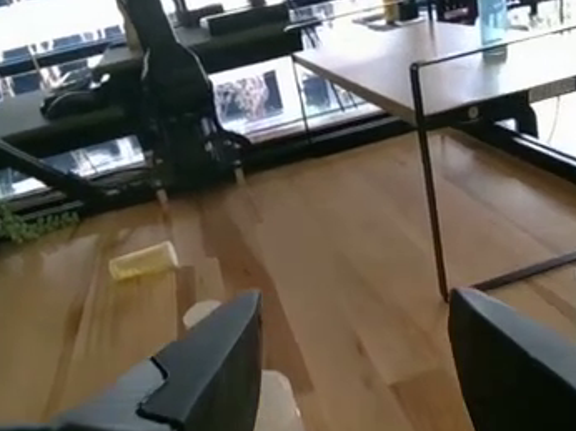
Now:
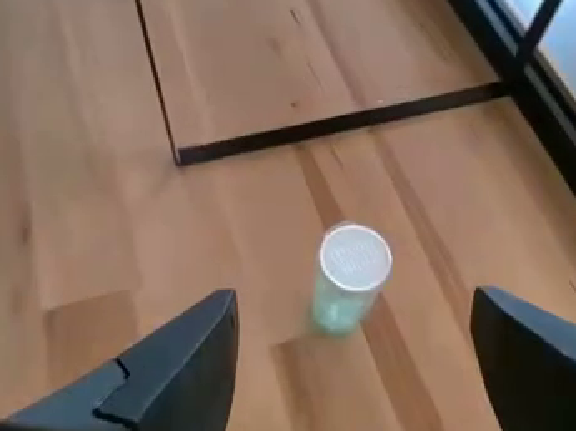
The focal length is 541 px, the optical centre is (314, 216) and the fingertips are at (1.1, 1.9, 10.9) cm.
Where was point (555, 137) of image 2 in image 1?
out of view
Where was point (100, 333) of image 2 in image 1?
[433, 393]
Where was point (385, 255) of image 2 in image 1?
out of view
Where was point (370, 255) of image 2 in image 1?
out of view
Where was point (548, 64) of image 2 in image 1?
out of view
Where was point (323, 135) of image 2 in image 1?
[541, 272]
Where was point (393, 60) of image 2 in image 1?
[571, 228]
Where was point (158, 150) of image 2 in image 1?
[431, 298]
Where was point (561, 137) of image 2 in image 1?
out of view
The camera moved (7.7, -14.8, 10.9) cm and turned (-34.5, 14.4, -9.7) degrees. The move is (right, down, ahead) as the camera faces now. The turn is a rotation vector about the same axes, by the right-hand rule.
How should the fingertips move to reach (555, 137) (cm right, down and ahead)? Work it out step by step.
In image 1: out of view, so can't triangulate
Estimated depth ≈ 30.2 cm
Right of the camera = (x − centre x) × depth ÷ focal length = (555 − 314) × 30.2 ÷ 541 = 13.5 cm
Down from the camera = (y − centre y) × depth ÷ focal length = (137 − 216) × 30.2 ÷ 541 = -4.4 cm
Offset = (right, down, depth) − fingertips = (13.5, -4.4, 30.2) − (1.1, 1.9, 10.9) = (12.4, -6.3, 19.3) cm
Between the fingers? no
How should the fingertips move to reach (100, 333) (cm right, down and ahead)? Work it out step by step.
In image 1: (433, 393)
Lens distortion: small
Without the rotation = (433, 393) rotated by (34.5, -14.4, 9.7) degrees = (289, 62)
Disparity in y = 62 − 333 = -271 px
Pixels from centre = 62 − 216 = -154 px
Depth = (focal length × move down − pixels from centre × move ahead) ÷ disparity = (541 × (-14.8) − (-154) × 10.9) ÷ (-271) = (-8006.8 − (-1678.6)) ÷ (-271) = -6328.2 ÷ (-271) = 23.4 cm
Right of the camera = (x − centre x) × depth ÷ focal length = (100 − 314) × 23.4 ÷ 541 = -9.3 cm
Down from the camera = (y − centre y) × depth ÷ focal length = (333 − 216) × 23.4 ÷ 541 = 5.1 cm
Offset = (right, down, depth) − fingertips = (-9.3, 5.1, 23.4) − (1.1, 1.9, 10.9) = (-10.4, 3.2, 12.5) cm
Between the fingers? no
